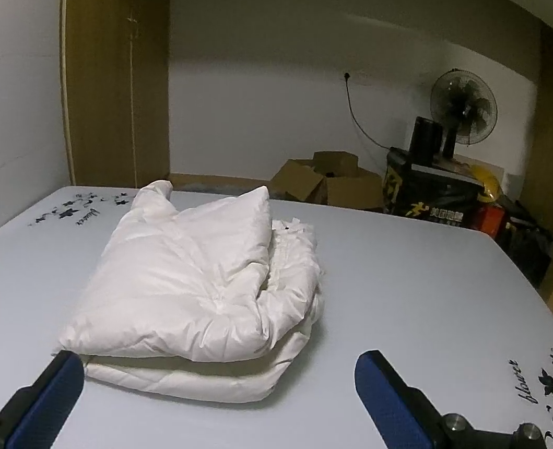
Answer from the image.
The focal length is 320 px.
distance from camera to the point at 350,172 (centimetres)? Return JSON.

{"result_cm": 178.1}

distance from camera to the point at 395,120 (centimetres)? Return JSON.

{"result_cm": 192.7}

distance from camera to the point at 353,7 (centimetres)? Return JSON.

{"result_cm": 168.1}

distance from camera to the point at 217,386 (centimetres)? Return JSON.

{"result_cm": 30.4}

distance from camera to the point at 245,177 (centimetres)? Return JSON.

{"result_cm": 214.9}

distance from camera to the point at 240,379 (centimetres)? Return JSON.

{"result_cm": 30.7}

